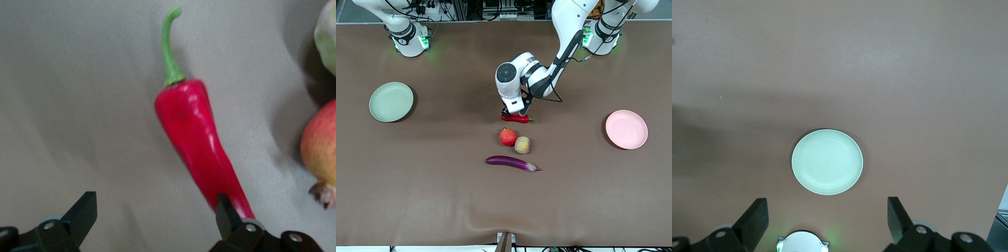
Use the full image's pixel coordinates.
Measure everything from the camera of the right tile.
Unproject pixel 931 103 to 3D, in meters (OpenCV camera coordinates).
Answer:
(0.274, -0.070, 0.614)

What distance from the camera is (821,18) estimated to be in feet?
1.811

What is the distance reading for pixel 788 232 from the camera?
2.413 ft

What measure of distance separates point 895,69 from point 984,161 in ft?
1.419

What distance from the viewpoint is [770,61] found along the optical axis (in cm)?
58.1

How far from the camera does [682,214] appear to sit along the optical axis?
711 millimetres

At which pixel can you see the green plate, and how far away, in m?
(828,162), 0.654 m

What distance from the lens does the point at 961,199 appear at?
0.701 m

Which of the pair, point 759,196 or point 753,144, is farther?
point 759,196

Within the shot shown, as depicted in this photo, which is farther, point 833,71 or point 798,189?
point 798,189

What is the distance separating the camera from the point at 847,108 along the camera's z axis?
61.7 cm

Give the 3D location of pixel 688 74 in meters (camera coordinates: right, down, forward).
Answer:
(-0.449, -0.153, 0.590)

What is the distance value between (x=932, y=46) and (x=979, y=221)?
63.8cm

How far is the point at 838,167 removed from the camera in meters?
0.657

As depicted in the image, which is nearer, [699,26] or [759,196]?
[699,26]

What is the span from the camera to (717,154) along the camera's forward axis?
654mm

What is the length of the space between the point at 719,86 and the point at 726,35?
0.144 m

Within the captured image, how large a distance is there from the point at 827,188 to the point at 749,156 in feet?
0.901
